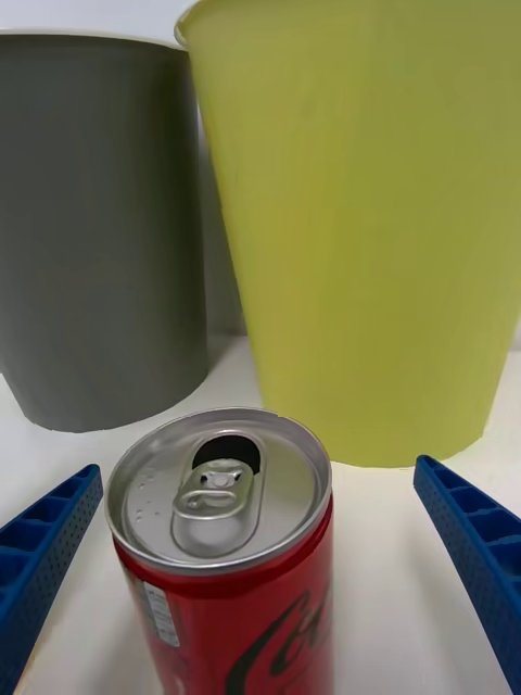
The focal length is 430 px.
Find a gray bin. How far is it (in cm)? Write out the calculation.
Position in the image: (103, 240)
Edges: (103, 38), (103, 427)
Size in pixels = 427 - 38 = 389 px
True size ≈ 23.1 cm
Depth = focal length × true size / size in pixels = 430 × 23.1 / 389 = 25.5 cm
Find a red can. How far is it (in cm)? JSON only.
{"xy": [232, 543], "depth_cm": 8.4}
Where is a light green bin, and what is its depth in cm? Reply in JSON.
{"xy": [370, 229], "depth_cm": 17.9}
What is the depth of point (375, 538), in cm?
20.5
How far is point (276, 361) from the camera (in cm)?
24.6
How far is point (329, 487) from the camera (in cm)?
9.5
